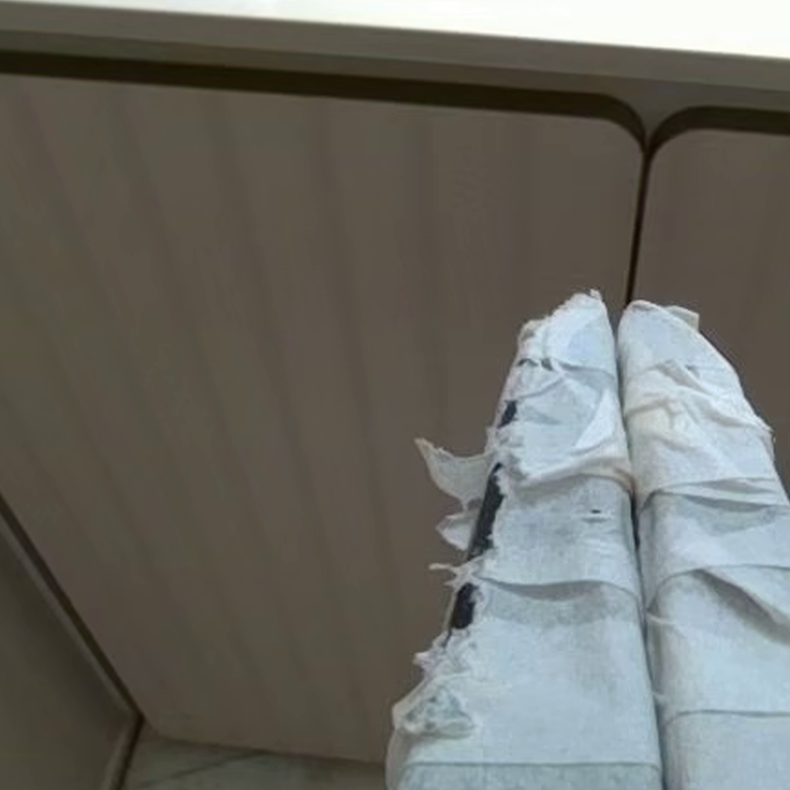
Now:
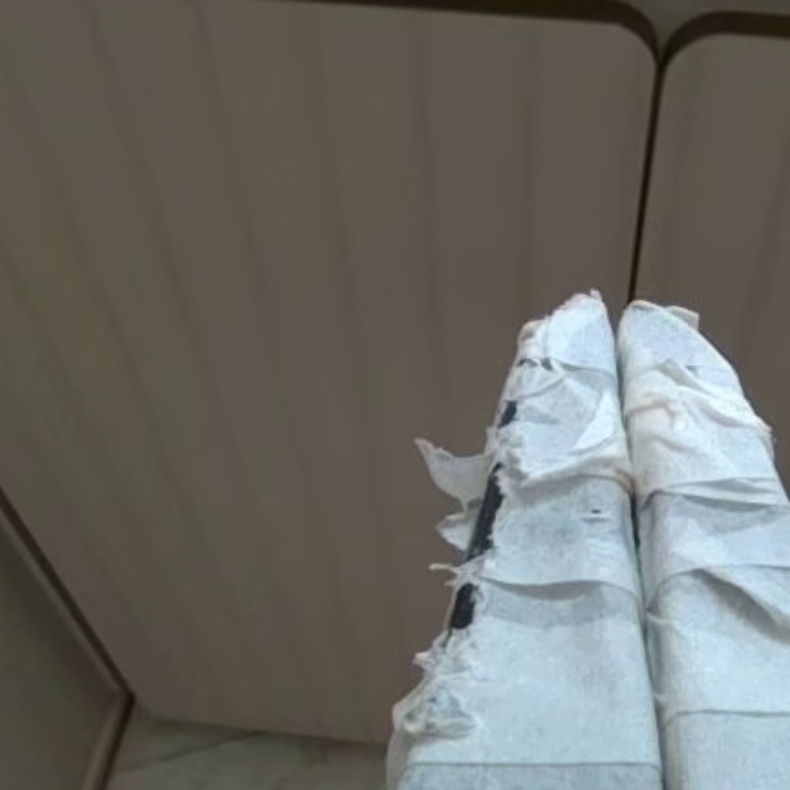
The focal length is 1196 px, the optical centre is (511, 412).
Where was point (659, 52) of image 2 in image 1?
[645, 142]
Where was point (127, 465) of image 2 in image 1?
[142, 504]
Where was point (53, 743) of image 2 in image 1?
[67, 764]
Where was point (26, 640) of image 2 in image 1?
[41, 666]
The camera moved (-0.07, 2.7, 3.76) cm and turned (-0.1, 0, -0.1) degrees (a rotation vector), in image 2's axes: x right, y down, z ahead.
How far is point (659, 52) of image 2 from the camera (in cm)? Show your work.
In image 1: (645, 142)
Lens distortion: small
Without the rotation = (645, 142) rotated by (0.1, 0, 0.1) degrees = (646, 140)
Parallax in y = 140 - 52 = 88 px
Pixels from centre = 140 - 412 = -272 px
Depth = (focal length * move down - pixels from centre * move ahead) / parallax = (1196 * 2.7 - (-272) * 3.76) / 88 = (3229.2 - (-1022.72)) / 88 = 4251.92 / 88 = 48.3 cm
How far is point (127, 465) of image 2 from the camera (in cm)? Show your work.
In image 1: (142, 504)
Lens distortion: small
Without the rotation = (142, 504) rotated by (0.1, 0, 0.1) degrees = (142, 501)
Parallax in y = 501 - 465 = 36 px
Pixels from centre = 501 - 412 = 89 px
Depth = (focal length * move down - pixels from centre * move ahead) / parallax = (1196 * 2.7 - 89 * 3.76) / 36 = (3229.2 - 334.64) / 36 = 2894.56 / 36 = 80.4 cm
